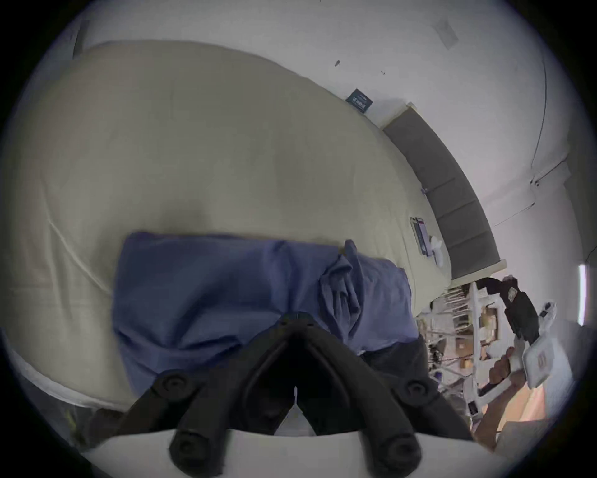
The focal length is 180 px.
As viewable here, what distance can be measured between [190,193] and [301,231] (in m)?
0.143

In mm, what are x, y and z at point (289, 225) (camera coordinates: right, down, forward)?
(-12, -18, 223)

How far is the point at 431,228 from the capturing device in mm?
674

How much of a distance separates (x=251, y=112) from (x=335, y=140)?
246mm

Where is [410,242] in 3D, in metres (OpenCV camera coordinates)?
(0.347, 0.010, 0.477)

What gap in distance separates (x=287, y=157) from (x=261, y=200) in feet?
0.367

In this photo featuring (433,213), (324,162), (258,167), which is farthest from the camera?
(433,213)

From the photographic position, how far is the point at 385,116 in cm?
101.0

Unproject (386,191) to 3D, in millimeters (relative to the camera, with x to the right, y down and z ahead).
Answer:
(275, -151, 496)

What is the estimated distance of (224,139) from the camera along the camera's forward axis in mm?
214

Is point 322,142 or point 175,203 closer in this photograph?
point 175,203

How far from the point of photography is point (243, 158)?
0.221 m

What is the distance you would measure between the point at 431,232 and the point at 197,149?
2.888 feet

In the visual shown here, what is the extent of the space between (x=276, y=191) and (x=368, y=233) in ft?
0.673

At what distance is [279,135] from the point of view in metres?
0.289

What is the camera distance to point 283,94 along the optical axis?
0.391m

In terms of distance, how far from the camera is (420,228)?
0.587 metres

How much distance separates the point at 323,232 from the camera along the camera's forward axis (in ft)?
0.841

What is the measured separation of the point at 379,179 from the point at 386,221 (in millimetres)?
170

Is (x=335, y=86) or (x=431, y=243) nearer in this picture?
(x=431, y=243)

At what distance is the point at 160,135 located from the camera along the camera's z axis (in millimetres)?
156

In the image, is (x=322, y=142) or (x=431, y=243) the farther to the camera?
(x=431, y=243)

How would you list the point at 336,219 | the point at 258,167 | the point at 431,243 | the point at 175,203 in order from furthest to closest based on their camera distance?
1. the point at 431,243
2. the point at 336,219
3. the point at 258,167
4. the point at 175,203
